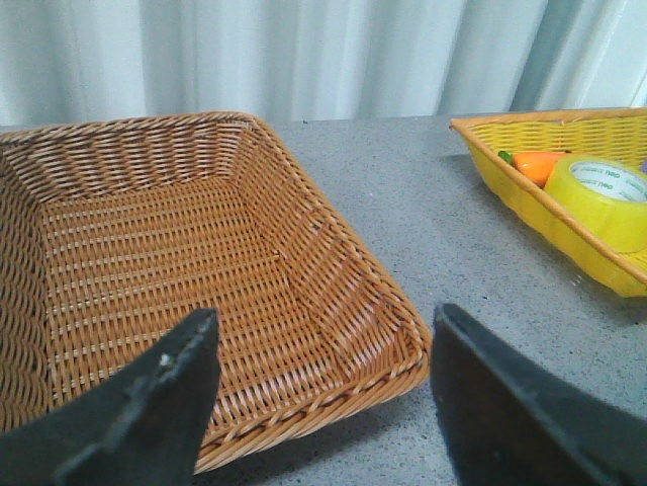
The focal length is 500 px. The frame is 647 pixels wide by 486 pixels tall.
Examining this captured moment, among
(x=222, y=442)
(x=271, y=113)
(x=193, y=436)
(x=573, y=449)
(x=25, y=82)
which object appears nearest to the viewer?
(x=573, y=449)

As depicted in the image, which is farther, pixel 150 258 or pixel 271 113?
pixel 271 113

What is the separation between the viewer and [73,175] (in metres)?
0.43

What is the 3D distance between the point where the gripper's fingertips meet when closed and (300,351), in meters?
0.22

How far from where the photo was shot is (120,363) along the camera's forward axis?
1.005ft

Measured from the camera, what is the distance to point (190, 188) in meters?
0.47

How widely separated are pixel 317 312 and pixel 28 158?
27.2cm

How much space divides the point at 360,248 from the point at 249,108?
0.37 meters

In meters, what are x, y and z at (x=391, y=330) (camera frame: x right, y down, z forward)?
(0.041, 0.065, 0.300)

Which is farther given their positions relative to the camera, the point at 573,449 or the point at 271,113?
the point at 271,113

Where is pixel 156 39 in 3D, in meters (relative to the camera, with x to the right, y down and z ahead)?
(-0.191, -0.207, 0.570)

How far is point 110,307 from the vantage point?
1.121 feet

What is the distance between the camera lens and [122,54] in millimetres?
566

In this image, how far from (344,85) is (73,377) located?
49.9cm

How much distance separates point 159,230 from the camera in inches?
16.24

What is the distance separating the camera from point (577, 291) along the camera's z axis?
43.6 cm

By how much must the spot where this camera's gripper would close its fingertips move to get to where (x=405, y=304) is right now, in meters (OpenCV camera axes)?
(0.050, 0.016, 0.186)

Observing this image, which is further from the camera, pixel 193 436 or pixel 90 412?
pixel 193 436

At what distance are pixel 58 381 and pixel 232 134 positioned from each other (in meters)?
0.27

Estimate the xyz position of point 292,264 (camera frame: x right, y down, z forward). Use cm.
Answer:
(-2.4, 3.2, 38.4)

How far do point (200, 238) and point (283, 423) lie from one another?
213mm

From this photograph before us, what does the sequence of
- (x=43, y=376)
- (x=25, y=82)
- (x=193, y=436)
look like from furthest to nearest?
(x=25, y=82) → (x=43, y=376) → (x=193, y=436)

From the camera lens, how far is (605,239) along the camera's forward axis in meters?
0.47

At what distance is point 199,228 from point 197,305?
8.8 cm

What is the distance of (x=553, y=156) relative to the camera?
0.55 metres

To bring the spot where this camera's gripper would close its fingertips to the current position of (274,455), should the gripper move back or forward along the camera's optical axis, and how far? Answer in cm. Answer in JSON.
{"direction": "forward", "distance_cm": 16.8}

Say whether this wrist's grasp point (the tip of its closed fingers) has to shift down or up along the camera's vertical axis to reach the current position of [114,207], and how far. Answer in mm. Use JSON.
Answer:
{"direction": "up", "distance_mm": 46}
